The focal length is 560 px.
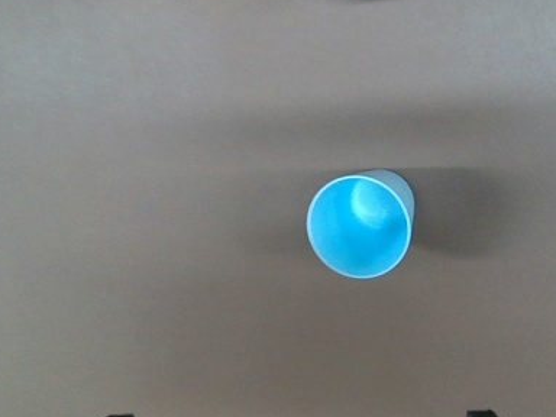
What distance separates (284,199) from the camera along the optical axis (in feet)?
1.677

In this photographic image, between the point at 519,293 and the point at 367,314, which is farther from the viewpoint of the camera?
the point at 367,314

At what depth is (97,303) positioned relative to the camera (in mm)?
629

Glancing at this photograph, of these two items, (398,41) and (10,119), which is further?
(10,119)

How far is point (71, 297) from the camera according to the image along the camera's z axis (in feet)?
2.104

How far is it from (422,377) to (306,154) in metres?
0.229

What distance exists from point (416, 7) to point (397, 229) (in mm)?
175

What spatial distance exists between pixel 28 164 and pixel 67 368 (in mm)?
238

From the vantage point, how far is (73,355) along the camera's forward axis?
0.663 m

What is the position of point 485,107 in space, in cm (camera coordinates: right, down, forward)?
(16.3, -7.9, 42.4)

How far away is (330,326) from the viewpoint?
52.5 centimetres

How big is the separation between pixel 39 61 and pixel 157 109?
0.137 meters

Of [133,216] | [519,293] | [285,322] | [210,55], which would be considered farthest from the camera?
[133,216]

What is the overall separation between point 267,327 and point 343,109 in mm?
226

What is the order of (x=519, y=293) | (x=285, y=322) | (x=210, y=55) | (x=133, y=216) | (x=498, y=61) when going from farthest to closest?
1. (x=133, y=216)
2. (x=285, y=322)
3. (x=210, y=55)
4. (x=519, y=293)
5. (x=498, y=61)

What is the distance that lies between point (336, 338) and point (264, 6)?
0.303m

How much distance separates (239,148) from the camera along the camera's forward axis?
0.516 m

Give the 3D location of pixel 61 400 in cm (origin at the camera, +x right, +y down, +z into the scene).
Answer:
(-25.4, 22.7, 68.9)

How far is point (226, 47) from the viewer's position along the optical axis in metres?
0.497

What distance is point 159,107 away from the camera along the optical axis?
0.538m

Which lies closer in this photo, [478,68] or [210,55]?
[478,68]

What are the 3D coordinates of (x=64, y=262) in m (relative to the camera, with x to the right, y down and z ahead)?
(-0.228, 0.059, 0.632)

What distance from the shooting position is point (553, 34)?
393 mm
